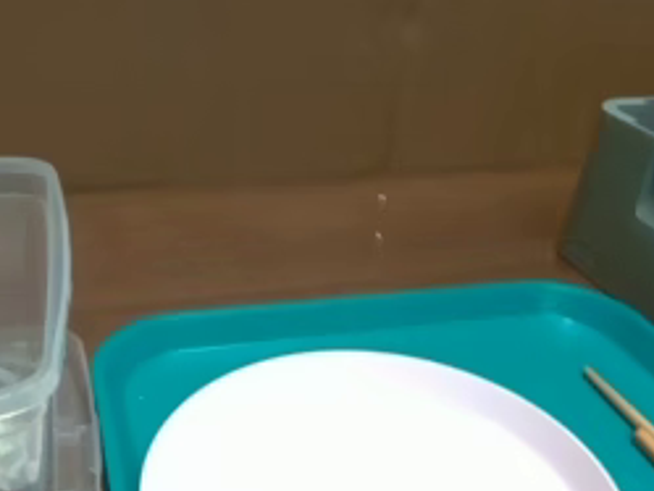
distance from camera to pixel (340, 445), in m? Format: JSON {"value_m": 0.362}
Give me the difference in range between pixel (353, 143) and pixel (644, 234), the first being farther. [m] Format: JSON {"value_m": 0.141}
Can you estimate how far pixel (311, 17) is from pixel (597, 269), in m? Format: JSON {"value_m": 0.261}
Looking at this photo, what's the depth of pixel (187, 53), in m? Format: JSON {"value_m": 0.594}
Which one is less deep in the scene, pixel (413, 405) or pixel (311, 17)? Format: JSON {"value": "pixel (413, 405)"}
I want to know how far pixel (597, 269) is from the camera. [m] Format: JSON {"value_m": 0.566}
